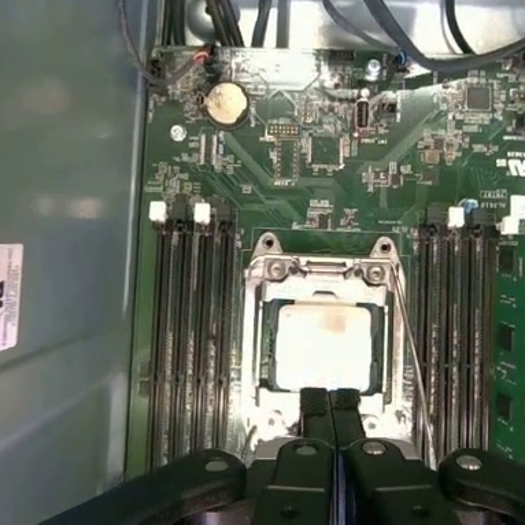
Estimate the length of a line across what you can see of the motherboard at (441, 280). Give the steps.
Actual size: about 18.2 cm
Edges: (434, 460), (451, 77)
Size in the image = sqrt((451 - 434)^2 + (460 - 77)^2) = 383 px
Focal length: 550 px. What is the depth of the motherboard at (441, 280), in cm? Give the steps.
Depth = focal length * actual size / size in the image = 550 * 18.2 / 383 = 26.1 cm
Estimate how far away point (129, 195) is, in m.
0.256
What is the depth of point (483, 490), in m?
0.100
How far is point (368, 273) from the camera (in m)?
0.253
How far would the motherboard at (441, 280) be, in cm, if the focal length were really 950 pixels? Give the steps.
Depth = focal length * actual size / size in the image = 950 * 18.2 / 383 = 45.1 cm
